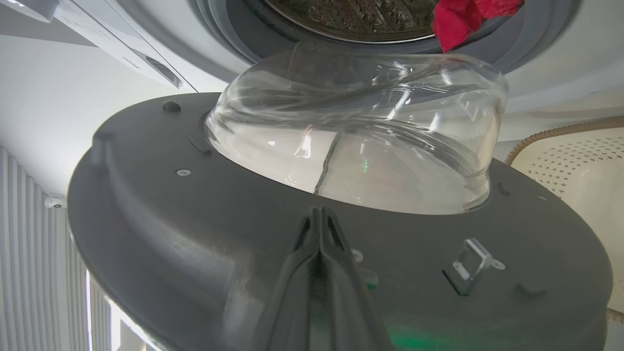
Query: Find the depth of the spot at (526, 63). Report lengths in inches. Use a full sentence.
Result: The spot at (526, 63) sits 9.9 in from the camera.
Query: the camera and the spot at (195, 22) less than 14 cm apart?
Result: No.
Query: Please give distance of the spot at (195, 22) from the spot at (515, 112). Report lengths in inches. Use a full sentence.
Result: From the spot at (195, 22) to the spot at (515, 112) it is 17.3 in.
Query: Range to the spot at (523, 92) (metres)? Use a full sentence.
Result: Relative to the camera, the spot at (523, 92) sits at a depth of 0.297 m.
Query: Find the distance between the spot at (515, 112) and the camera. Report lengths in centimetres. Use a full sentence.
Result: The z-distance from the camera to the spot at (515, 112) is 34.7 cm.
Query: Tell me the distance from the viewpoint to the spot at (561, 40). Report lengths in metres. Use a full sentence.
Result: In this image, the depth of the spot at (561, 40) is roughly 0.208 m.
